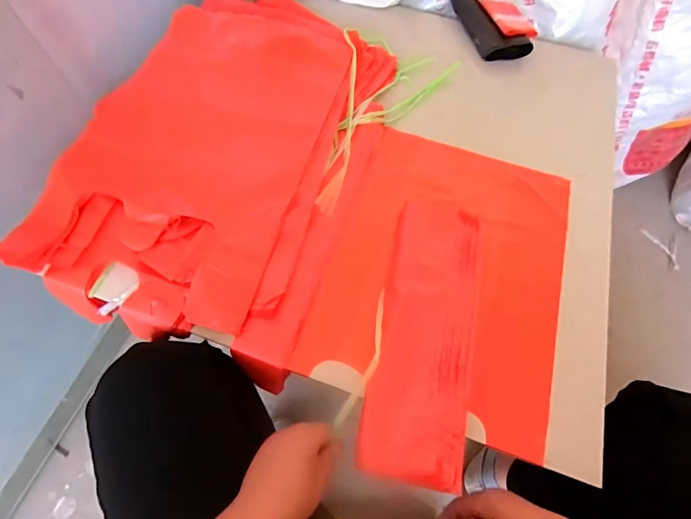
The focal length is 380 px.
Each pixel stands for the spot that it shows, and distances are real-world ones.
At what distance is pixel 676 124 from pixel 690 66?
18.0cm

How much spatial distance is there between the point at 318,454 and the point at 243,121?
0.470 metres

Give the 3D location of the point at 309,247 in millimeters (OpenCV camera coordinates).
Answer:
(-50, -17, 524)

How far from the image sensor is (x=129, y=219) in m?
0.516

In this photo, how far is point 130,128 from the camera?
1.806 ft

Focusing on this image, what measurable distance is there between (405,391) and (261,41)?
0.583 metres

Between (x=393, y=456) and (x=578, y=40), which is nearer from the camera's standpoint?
(x=393, y=456)

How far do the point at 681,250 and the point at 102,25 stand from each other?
143.4 centimetres

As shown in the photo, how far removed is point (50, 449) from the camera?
75.1 cm

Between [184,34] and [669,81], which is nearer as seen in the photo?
[184,34]

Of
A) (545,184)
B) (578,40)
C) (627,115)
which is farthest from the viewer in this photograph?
(627,115)

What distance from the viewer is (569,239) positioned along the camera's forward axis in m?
0.560

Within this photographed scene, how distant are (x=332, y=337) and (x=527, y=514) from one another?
278mm

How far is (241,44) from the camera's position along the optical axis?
619mm

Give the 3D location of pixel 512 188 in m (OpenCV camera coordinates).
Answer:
(0.265, -0.113, 0.600)

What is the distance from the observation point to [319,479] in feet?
1.252

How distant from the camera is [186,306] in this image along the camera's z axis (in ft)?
1.560

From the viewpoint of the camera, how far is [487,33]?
726 millimetres

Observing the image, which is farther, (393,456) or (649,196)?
(649,196)

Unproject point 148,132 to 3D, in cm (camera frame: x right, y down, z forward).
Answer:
(-28.5, -18.3, 54.4)

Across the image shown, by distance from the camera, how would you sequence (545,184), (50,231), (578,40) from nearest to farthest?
(50,231) → (545,184) → (578,40)

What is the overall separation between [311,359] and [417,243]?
0.218m

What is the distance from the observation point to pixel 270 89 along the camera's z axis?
0.596 meters
